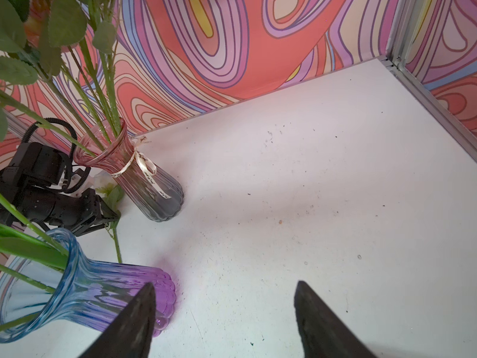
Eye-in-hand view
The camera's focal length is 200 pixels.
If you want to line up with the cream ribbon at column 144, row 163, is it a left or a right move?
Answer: left
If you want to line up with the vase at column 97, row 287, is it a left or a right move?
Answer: left
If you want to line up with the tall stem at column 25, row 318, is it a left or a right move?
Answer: left
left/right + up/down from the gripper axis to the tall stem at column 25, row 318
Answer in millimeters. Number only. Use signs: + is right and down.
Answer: [-178, 102]
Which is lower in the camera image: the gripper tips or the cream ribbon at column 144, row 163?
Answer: the gripper tips
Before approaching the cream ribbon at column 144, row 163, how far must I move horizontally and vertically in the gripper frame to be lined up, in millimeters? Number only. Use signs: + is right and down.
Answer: [-135, 53]
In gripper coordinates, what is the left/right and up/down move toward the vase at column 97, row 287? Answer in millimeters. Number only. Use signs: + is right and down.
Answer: [-144, 126]
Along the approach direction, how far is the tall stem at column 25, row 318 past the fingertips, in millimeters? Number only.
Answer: 49
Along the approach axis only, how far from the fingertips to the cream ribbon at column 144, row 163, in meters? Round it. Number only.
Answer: 0.27
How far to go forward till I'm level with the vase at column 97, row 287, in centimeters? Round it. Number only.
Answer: 10
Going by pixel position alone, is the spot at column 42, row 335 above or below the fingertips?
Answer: below
